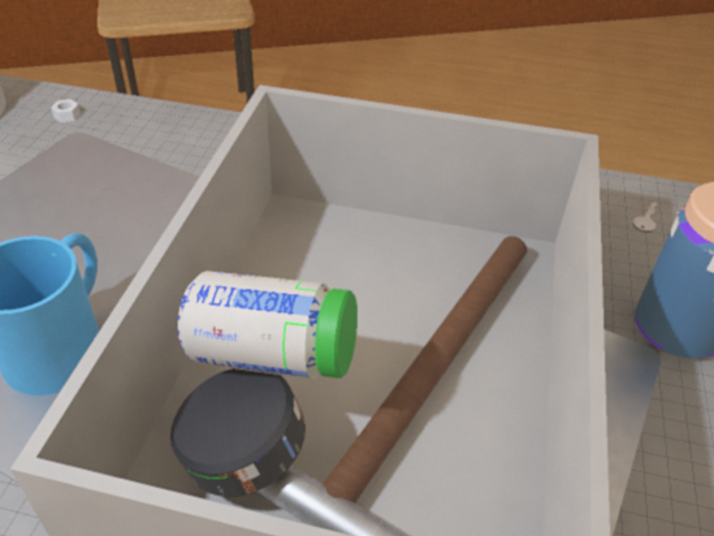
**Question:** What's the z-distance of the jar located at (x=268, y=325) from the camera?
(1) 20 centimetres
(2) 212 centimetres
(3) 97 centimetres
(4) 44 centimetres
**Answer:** 4

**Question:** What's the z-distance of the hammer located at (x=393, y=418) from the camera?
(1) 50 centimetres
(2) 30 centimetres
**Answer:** 1

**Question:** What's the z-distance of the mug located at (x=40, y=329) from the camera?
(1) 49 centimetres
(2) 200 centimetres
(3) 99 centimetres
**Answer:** 1

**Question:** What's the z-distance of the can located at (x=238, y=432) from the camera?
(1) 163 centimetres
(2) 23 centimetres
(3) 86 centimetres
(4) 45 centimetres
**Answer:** 4

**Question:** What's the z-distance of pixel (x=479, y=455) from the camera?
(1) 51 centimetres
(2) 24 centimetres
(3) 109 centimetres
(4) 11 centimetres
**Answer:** 1

